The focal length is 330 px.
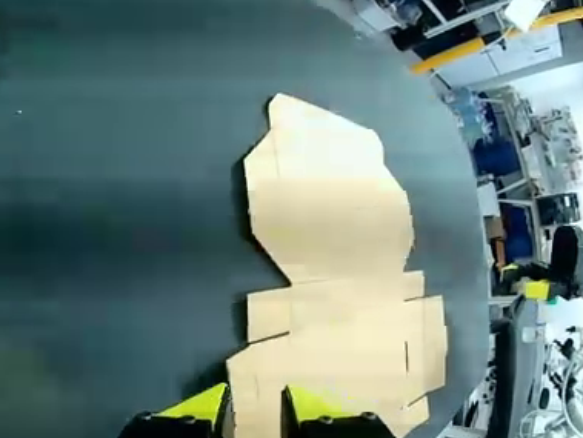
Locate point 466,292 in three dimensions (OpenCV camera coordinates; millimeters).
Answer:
(347, 130, 559)

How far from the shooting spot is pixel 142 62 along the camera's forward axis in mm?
209

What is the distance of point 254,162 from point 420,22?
3.524 meters

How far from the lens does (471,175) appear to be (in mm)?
749

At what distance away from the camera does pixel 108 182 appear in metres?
0.177

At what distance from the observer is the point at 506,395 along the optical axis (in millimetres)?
1011

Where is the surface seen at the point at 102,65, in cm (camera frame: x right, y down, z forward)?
(-13.0, -11.7, 18.7)

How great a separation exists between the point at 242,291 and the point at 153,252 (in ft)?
0.232

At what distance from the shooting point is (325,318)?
0.899ft

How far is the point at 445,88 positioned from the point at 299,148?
4.286 meters

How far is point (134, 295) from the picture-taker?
173mm

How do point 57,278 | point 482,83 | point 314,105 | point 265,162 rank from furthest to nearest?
1. point 482,83
2. point 314,105
3. point 265,162
4. point 57,278

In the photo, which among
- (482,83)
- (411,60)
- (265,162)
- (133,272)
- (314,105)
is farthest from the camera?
(482,83)

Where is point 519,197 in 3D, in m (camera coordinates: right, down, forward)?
(3.027, -0.409, 3.555)

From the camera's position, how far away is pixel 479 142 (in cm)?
391.6

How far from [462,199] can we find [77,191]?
68.5cm

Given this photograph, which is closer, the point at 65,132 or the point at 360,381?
the point at 65,132

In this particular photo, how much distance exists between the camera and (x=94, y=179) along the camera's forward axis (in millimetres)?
171

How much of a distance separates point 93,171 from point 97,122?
36 mm

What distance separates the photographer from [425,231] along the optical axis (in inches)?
17.88

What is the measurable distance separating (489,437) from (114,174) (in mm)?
1655

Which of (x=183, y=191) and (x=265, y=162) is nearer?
(x=183, y=191)

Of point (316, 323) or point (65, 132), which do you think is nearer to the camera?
point (65, 132)
